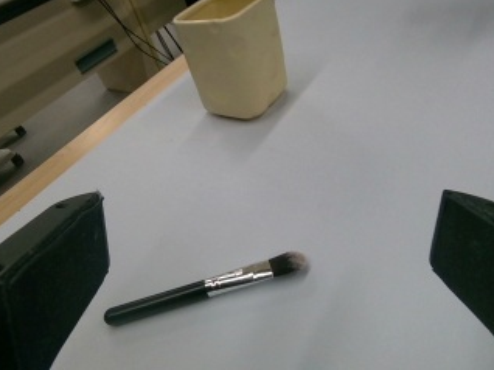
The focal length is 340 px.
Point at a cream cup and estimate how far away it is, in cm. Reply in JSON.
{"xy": [235, 56], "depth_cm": 31.0}
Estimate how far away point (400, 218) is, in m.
0.23
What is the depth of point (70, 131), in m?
1.84
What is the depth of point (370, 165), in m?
0.28
